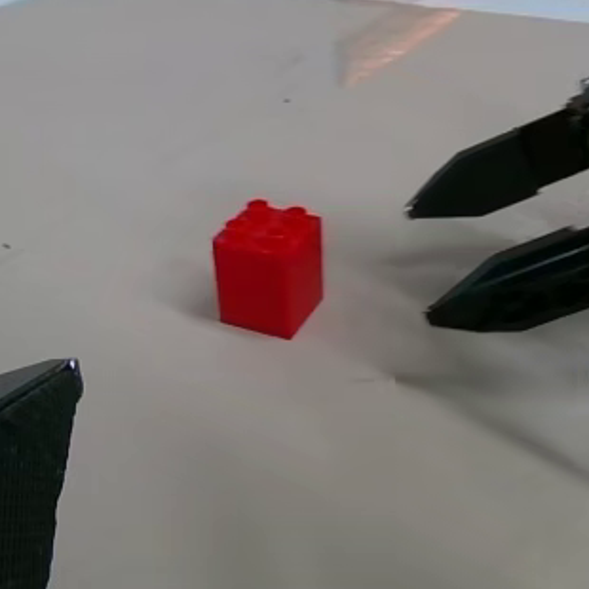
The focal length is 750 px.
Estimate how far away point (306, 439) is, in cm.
23.9
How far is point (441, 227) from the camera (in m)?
0.33
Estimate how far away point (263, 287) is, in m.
0.27
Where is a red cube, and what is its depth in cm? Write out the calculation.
Location: (270, 247)
Edge pixels: (267, 204), (267, 333)
Span in pixels = 333 - 204 = 129 px
True span ≈ 4.7 cm
Depth = focal length · true span / span in pixels = 750 · 4.7 / 129 = 27.3 cm
